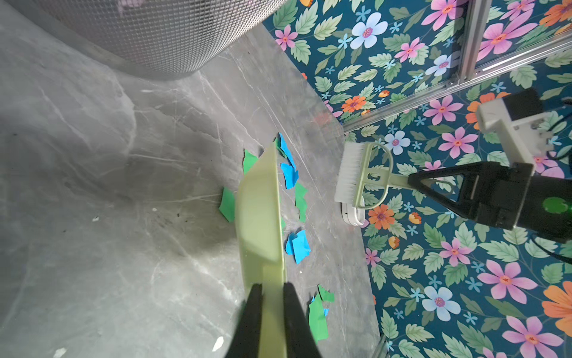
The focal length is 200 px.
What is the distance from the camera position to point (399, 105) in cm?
74.9

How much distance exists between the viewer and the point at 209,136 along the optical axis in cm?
24.3

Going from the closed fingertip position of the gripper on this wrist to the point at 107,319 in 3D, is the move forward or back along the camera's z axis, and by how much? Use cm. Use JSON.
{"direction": "forward", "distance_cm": 4.2}

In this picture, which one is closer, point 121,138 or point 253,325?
point 253,325

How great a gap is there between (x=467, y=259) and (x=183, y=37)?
0.83 metres

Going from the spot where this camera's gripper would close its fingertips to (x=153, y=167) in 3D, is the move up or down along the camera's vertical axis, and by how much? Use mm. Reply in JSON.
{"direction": "up", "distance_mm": 63}

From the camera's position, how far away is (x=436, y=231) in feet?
2.09

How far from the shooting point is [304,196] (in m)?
0.41

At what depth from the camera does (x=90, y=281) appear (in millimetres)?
133

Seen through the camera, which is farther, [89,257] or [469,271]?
[469,271]

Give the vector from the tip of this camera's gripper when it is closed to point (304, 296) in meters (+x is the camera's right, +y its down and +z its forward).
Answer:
(0.050, 0.129, 0.238)

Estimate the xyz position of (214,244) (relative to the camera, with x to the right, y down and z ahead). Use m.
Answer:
(-0.065, 0.064, 0.216)

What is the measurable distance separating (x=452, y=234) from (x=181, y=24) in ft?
2.69

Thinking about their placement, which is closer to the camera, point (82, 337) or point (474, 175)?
point (82, 337)

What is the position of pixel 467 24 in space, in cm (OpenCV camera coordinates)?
(46.4, -35.3, 48.0)

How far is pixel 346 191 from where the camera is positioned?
358 mm

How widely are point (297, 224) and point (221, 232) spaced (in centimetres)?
17.3

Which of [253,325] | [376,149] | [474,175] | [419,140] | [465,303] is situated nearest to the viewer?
[253,325]

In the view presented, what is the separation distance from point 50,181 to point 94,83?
0.262ft

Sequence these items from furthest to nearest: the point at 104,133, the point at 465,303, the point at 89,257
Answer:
the point at 465,303 → the point at 104,133 → the point at 89,257

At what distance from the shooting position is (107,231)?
0.482 ft

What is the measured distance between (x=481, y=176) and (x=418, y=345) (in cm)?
64.0

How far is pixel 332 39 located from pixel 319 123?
0.649ft

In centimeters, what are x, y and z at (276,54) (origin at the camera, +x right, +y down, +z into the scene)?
(0.3, -26.7, 45.0)

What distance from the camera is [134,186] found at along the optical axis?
16.7 cm

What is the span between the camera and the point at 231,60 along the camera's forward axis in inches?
12.29

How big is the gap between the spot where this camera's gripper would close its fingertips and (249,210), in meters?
0.04
